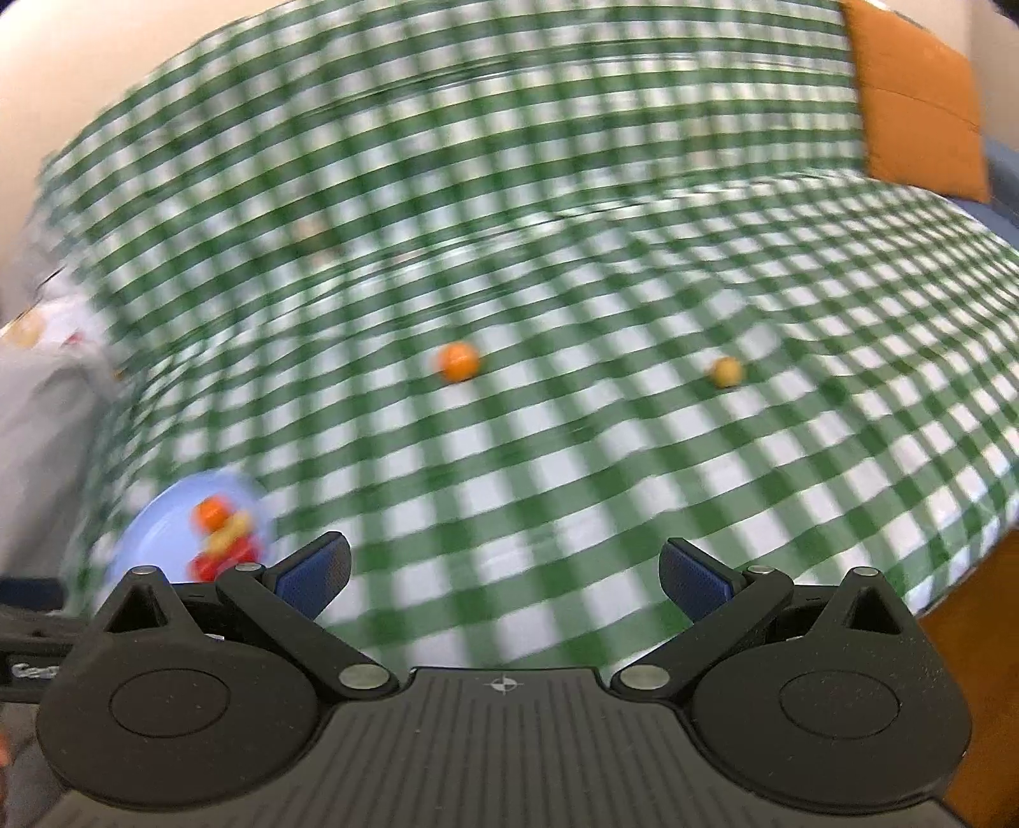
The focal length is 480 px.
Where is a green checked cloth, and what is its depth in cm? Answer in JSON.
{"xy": [613, 197], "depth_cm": 63.9}
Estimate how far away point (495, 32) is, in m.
0.479
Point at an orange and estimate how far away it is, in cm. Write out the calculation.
Location: (458, 360)
Endpoints: (439, 368), (479, 354)
Size in the image = √((479 - 439)² + (368 - 354)²) = 42 px
Real size ≈ 3.9 cm
Depth = focal length · real size / size in the image = 480 · 3.9 / 42 = 44.6 cm
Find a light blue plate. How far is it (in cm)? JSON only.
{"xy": [164, 539], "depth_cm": 35.9}
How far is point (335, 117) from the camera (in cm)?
50.3
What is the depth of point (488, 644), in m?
0.278
